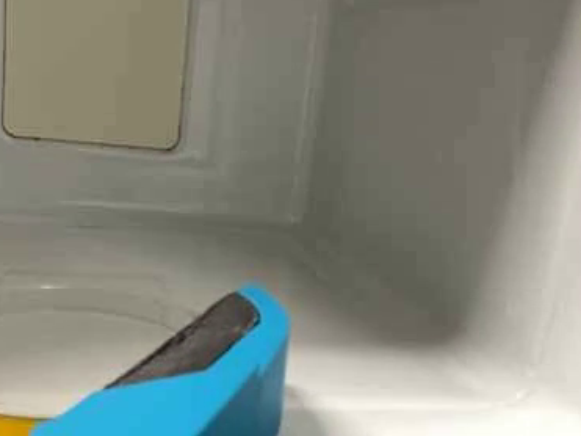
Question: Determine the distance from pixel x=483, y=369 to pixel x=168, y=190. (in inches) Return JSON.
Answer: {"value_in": 8.7}

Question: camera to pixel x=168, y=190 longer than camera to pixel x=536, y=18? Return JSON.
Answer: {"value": true}

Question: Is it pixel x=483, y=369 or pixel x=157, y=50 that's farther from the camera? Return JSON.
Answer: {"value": "pixel x=157, y=50"}

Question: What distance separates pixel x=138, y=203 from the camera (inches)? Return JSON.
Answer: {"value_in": 15.3}

